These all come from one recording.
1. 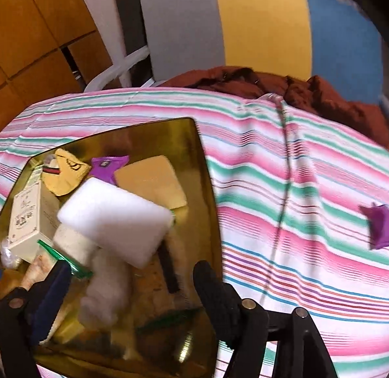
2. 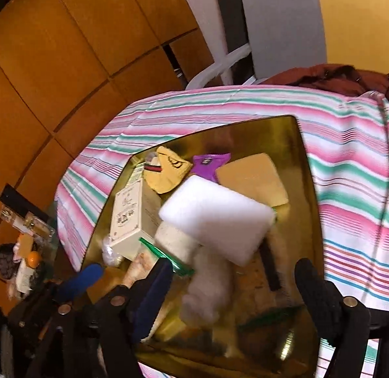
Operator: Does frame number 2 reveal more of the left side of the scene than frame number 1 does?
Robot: yes
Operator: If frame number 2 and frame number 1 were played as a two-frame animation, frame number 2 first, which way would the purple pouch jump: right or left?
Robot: left
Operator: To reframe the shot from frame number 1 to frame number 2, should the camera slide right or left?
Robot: left
